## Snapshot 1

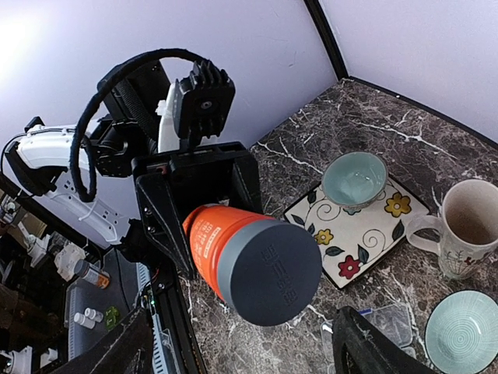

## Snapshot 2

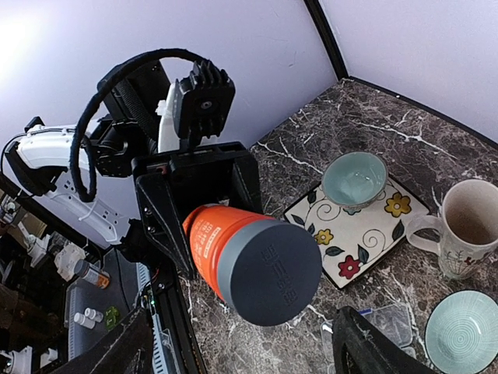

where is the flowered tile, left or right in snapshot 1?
Right.
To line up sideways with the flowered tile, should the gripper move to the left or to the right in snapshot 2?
Right.
